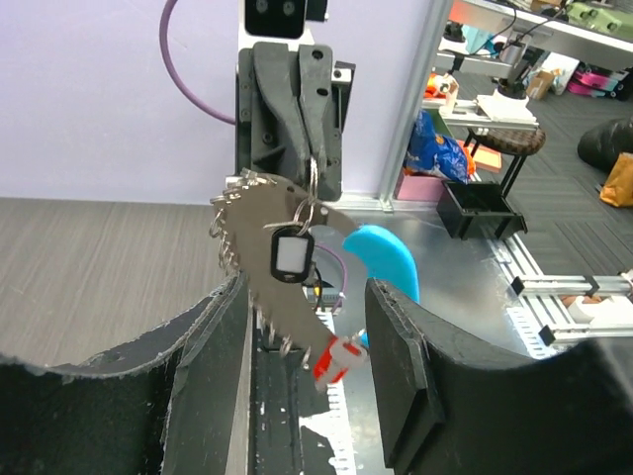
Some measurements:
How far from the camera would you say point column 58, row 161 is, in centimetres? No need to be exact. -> 77 cm
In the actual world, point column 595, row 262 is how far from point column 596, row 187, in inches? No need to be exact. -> 36 in
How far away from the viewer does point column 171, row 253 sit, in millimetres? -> 726 mm
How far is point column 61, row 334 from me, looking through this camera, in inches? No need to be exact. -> 23 in
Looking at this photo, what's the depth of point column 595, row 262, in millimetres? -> 2137 mm
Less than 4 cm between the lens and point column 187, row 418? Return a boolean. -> false
